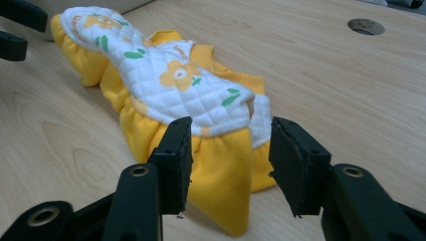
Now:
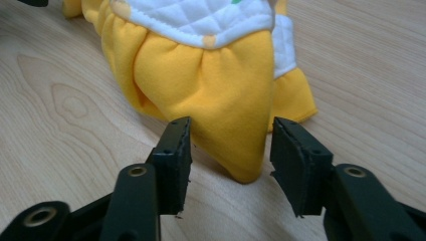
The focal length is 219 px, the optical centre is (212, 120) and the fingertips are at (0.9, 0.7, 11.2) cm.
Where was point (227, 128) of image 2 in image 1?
[220, 199]
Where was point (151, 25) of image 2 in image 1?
[162, 119]
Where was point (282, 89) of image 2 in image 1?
[263, 157]
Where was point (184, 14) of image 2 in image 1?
[186, 111]
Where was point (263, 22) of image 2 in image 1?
[243, 123]
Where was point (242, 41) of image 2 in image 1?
[229, 135]
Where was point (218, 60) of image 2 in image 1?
[212, 146]
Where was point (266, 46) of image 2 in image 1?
[246, 141]
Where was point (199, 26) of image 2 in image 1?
[198, 120]
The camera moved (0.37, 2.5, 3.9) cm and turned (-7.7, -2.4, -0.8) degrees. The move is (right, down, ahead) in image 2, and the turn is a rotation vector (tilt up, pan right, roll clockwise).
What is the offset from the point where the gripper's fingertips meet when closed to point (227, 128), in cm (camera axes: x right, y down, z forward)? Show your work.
Match in image 1: (220, 199)
Lens distortion: small
With the camera's turn undone = (220, 199) rotated by (7.7, 2.4, 0.8) degrees = (228, 167)
Shift in y = 167 − 128 = 39 px
Pixels from centre = 167 − 120 = 47 px
Depth = (focal length × move down − pixels from centre × move ahead) / shift = (219 × 2.5 − 47 × 3.9) / 39 = (547.5 − 183.3) / 39 = 364.2 / 39 = 9.3 cm
Right of the camera = (x − centre x) × depth / focal length = (227 − 212) × 9.3 / 219 = 0.6 cm
Down from the camera = (y − centre y) × depth / focal length = (128 − 120) × 9.3 / 219 = 0.3 cm
From the fingertips = (right, down, depth) − fingertips = (0.6, 0.3, 9.3) − (0.9, 0.7, 11.2) = (-0.3, -0.4, -1.9) cm
Between the fingers? yes
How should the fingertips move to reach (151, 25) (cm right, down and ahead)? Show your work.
Match in image 1: (162, 119)
Lens distortion: small
With the camera's turn undone = (162, 119) rotated by (7.7, 2.4, 0.8) degrees = (171, 89)
Shift in y = 89 − 25 = 64 px
Pixels from centre = 89 − 120 = -31 px
Depth = (focal length × move down − pixels from centre × move ahead) / shift = (219 × 2.5 − (-31) × 3.9) / 64 = (547.5 − (-120.9)) / 64 = 668.4 / 64 = 10.4 cm
Right of the camera = (x − centre x) × depth / focal length = (151 − 212) × 10.4 / 219 = -2.9 cm
Down from the camera = (y − centre y) × depth / focal length = (25 − 120) × 10.4 / 219 = -4.5 cm
From the fingertips = (right, down, depth) − fingertips = (-2.9, -4.5, 10.4) − (0.9, 0.7, 11.2) = (-3.8, -5.2, -0.8) cm
Between the fingers? no
